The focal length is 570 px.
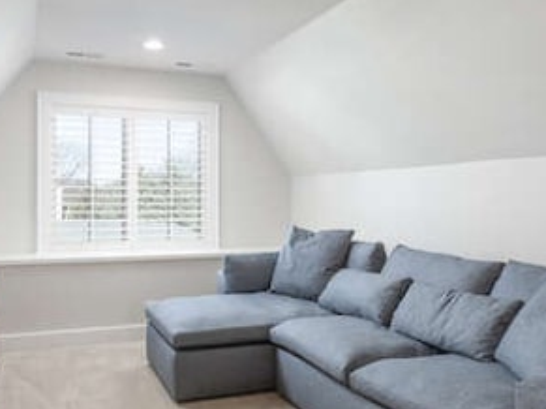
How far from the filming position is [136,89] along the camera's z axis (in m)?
5.19

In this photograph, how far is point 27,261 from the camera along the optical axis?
4.49 metres

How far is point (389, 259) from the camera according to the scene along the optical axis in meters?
3.91

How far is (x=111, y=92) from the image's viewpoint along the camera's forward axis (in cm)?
510

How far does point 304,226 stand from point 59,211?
7.62 ft

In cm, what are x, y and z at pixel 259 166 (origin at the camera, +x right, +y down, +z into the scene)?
(-14, -39, 581)

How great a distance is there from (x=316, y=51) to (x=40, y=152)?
2.53 metres

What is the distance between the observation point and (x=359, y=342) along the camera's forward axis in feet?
9.87

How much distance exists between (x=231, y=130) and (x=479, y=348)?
3.52 metres

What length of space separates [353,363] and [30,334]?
289 cm

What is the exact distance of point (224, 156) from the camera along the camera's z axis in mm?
5613

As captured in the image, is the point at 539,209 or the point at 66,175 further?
the point at 66,175

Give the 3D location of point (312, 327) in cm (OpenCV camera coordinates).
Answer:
(23, 72, 338)

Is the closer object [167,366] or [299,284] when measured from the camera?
[167,366]

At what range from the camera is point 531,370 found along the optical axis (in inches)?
89.0

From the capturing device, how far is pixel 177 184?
5437 millimetres

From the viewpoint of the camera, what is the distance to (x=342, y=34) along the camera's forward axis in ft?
12.2

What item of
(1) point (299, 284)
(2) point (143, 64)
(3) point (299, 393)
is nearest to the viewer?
(3) point (299, 393)

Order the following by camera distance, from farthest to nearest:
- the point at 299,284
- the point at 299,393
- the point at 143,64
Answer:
the point at 143,64
the point at 299,284
the point at 299,393

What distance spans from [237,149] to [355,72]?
6.62 ft

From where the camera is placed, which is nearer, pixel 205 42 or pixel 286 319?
pixel 286 319

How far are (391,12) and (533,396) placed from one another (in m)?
2.19

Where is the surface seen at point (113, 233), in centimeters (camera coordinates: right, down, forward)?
(-145, 26, 514)
